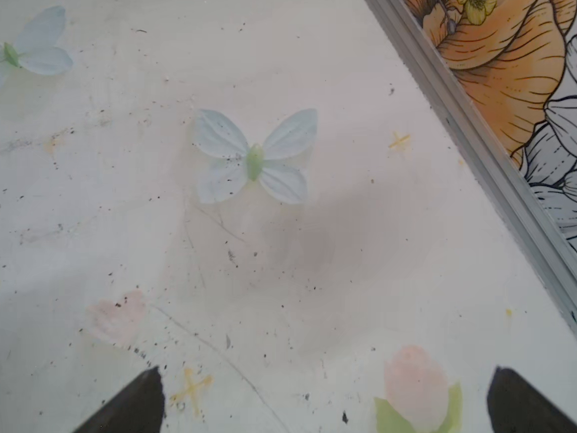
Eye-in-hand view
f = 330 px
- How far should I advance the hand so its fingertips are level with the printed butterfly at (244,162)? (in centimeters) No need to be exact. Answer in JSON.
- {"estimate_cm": 19}
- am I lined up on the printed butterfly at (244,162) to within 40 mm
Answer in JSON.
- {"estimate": false}
